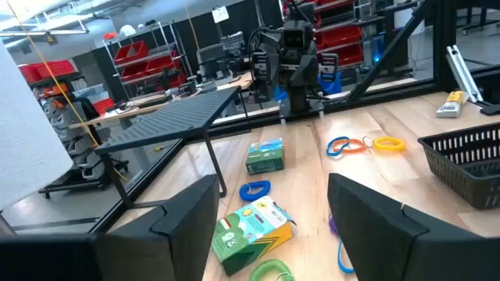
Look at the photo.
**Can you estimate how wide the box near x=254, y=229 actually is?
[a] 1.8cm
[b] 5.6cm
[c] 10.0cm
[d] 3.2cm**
c

